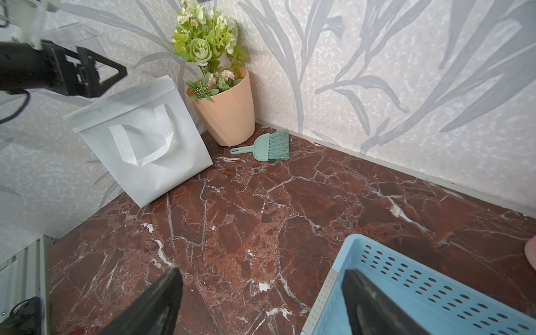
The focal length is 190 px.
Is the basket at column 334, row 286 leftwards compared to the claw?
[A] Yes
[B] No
[B] No
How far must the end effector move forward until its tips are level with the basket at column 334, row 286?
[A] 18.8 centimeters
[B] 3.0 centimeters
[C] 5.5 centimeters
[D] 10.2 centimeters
[D] 10.2 centimeters
